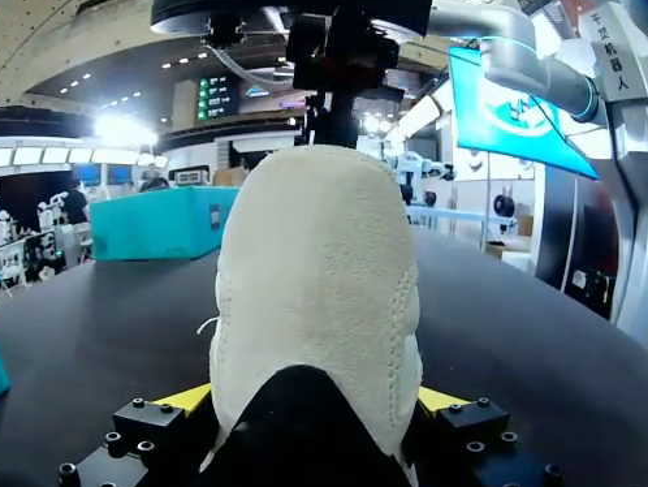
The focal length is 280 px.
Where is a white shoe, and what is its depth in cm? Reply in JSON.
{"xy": [316, 276], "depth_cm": 7.2}
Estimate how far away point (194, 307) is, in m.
0.280
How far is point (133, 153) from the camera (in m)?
4.798
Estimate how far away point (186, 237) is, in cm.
48.1
